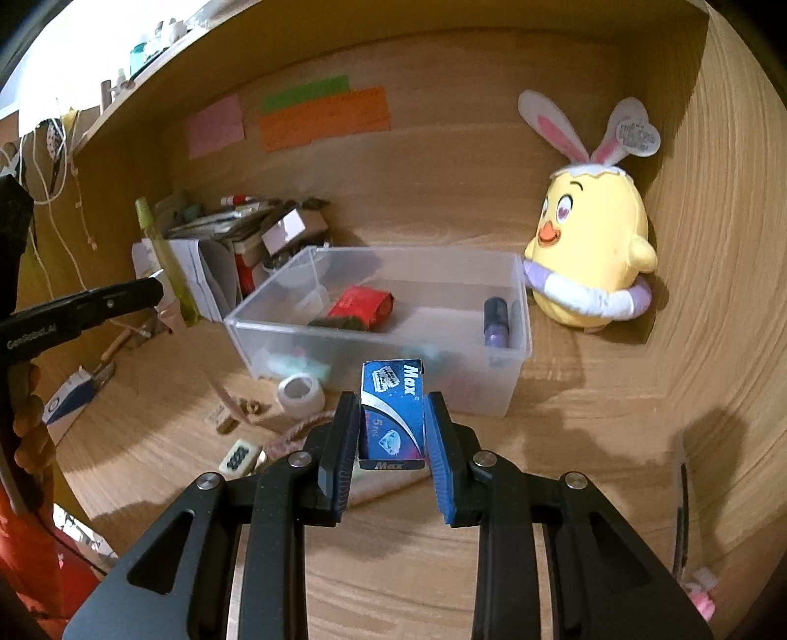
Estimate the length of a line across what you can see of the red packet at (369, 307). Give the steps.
True size ≈ 6.2 cm
Edges: (339, 298), (389, 314)
Size in pixels = √((389 − 339)² + (314 − 298)²) = 52 px
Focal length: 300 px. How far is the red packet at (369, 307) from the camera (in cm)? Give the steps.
Depth = focal length × true size ÷ size in pixels = 300 × 6.2 ÷ 52 = 35.8 cm
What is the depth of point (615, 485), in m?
0.15
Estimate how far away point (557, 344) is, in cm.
28.4
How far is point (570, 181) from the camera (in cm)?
23.6
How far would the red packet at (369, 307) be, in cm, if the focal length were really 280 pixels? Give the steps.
Depth = focal length × true size ÷ size in pixels = 280 × 6.2 ÷ 52 = 33.4 cm
